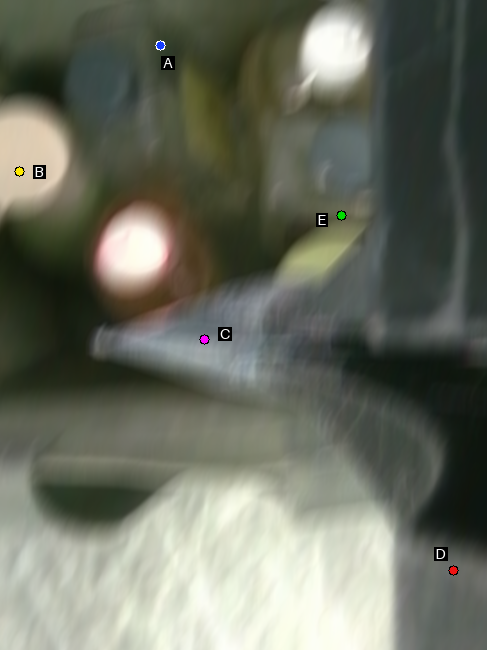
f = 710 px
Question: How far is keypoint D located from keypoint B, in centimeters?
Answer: 31.3

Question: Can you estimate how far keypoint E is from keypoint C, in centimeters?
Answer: 21.0

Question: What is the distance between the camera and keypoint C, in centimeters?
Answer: 14.5

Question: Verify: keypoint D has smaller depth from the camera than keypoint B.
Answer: yes

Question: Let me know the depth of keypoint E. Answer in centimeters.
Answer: 34.0

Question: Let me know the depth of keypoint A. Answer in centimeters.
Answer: 34.2

